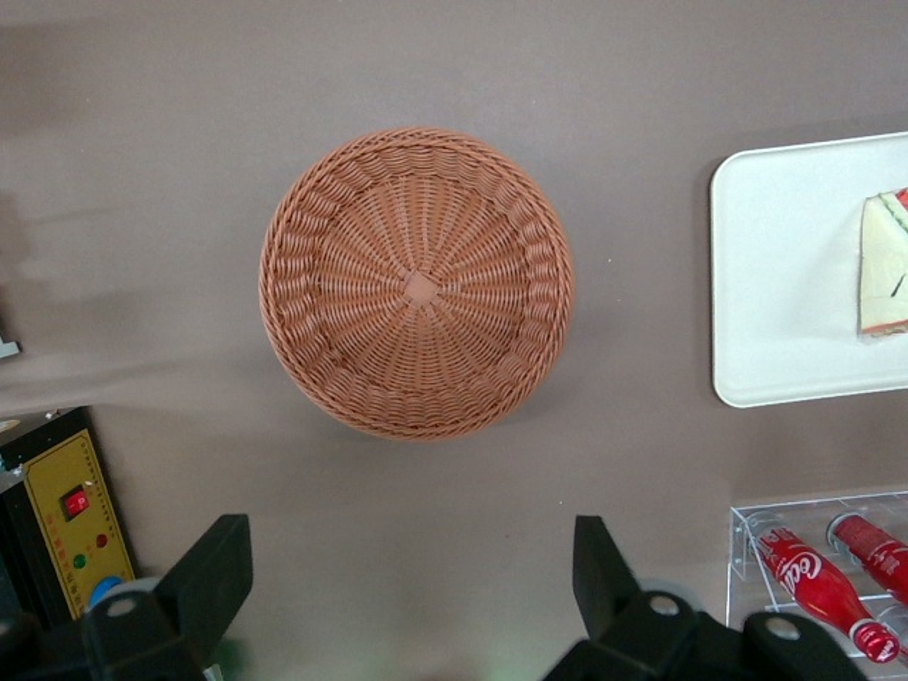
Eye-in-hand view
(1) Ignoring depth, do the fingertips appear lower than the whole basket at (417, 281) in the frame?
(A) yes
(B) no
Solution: (A) yes
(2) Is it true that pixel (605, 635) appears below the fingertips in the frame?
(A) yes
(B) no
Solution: (A) yes
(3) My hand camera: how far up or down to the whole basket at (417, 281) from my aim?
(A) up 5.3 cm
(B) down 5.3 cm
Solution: (A) up 5.3 cm
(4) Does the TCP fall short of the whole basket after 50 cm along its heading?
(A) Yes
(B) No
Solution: (B) No
